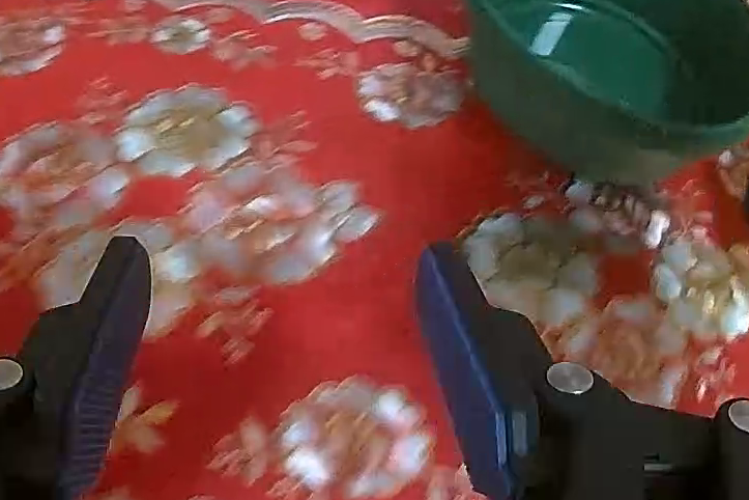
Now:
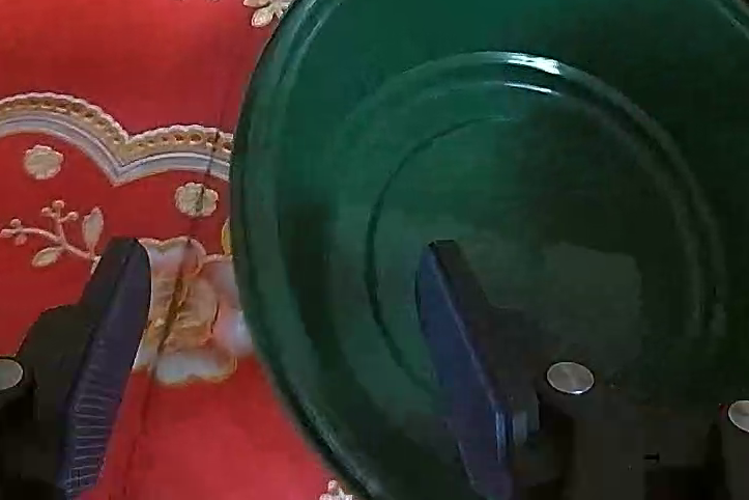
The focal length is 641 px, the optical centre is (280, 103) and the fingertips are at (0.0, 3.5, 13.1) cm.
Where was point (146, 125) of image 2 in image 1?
[372, 15]
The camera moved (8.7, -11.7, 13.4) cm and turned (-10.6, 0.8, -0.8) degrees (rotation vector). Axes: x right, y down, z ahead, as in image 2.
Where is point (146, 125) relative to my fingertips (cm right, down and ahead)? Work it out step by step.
Same point in image 1: (372, 15)
Lens distortion: small
Corrected for the turn = (372, 15) rotated by (10.6, -0.8, 0.8) degrees = (369, -109)
Shift in y = -109 - 125 = -234 px
Pixels from centre = -109 - 103 = -212 px
Depth = (focal length · move down - pixels from centre · move ahead) / shift = (641 · (-11.7) - (-212) · 13.4) / (-234) = (-7499.7 - (-2840.8)) / (-234) = -4658.9 / (-234) = 19.9 cm
Right of the camera = (x - centre x) · depth / focal length = (146 - 280) · 19.9 / 641 = -4.2 cm
Down from the camera = (y - centre y) · depth / focal length = (125 - 103) · 19.9 / 641 = 0.7 cm
Offset = (right, down, depth) - fingertips = (-4.2, 0.7, 19.9) - (0.0, 3.5, 13.1) = (-4.2, -2.8, 6.8) cm
Would closing now pinch that exact spot? no
